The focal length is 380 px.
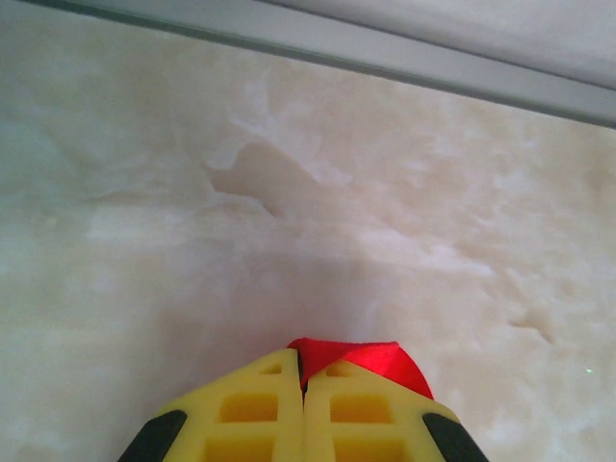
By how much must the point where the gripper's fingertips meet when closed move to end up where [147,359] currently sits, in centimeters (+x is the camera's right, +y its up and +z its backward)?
(-5.9, -1.3, -4.9)

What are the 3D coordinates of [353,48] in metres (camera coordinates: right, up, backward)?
(0.025, 0.087, -0.177)

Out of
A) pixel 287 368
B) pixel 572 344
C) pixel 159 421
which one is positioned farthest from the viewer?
pixel 572 344

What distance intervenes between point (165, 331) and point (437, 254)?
125mm

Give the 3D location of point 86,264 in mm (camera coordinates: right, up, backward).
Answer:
(-80, -11, -140)

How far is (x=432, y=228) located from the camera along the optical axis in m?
0.180

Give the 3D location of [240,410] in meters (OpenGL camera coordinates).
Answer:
(-0.012, -0.034, -0.074)

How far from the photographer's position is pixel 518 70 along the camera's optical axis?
0.202m

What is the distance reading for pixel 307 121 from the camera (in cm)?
16.8

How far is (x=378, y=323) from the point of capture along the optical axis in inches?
6.63

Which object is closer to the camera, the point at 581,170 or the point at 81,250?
the point at 81,250

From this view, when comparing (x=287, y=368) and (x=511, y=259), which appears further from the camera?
(x=511, y=259)

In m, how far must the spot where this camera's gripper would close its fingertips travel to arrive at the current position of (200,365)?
0.069

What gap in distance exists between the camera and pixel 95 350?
0.138m

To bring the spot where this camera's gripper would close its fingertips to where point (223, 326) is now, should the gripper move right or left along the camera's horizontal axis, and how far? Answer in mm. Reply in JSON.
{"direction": "left", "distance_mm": 32}

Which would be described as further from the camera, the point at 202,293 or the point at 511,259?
the point at 511,259

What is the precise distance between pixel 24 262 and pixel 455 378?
0.186 meters

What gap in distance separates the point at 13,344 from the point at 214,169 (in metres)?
0.095

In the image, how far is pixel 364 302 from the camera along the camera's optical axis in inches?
6.60

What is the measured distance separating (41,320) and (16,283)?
0.051 feet

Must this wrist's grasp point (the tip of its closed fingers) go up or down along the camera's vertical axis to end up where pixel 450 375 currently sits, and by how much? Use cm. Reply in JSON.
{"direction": "down", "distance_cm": 3.2}

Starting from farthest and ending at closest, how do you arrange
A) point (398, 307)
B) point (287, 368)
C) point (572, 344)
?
point (572, 344), point (398, 307), point (287, 368)

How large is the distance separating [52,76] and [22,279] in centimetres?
7.7

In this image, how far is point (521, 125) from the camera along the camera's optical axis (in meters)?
0.199

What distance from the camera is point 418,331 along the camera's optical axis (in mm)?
173

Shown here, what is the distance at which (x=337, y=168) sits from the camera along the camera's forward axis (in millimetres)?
169
